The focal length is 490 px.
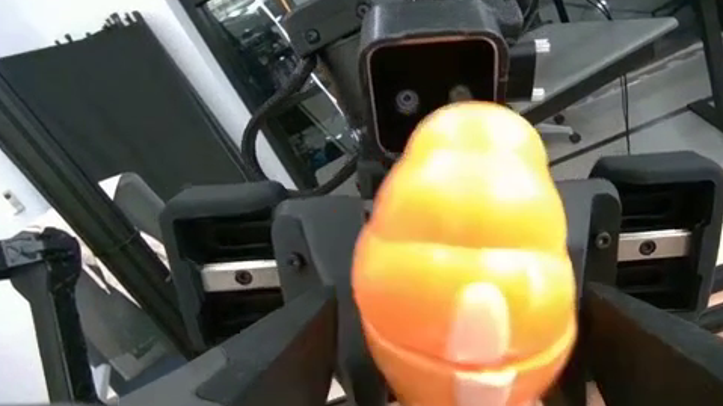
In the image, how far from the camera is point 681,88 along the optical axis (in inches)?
108.71

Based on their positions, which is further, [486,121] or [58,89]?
[58,89]

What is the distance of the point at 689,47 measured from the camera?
3.10 meters

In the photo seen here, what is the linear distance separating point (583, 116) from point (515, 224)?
10.960 ft

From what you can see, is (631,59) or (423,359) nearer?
(423,359)

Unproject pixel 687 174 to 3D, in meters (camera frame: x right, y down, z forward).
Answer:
(0.105, -0.009, 0.146)

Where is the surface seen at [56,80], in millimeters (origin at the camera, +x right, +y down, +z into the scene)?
(-1609, -649, 2815)

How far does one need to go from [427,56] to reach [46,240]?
779 mm

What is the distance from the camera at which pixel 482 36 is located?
0.498 ft

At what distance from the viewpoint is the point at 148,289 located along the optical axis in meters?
0.51

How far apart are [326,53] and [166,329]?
407mm

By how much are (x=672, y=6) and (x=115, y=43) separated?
3734 mm

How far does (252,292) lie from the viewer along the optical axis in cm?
17.9

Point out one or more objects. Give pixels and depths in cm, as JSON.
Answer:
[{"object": "carrot", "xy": [465, 272], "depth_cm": 7.8}]

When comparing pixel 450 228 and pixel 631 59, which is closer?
pixel 450 228

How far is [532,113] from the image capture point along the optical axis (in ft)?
2.96

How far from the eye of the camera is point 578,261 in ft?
0.43

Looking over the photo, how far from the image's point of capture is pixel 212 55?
3406 mm
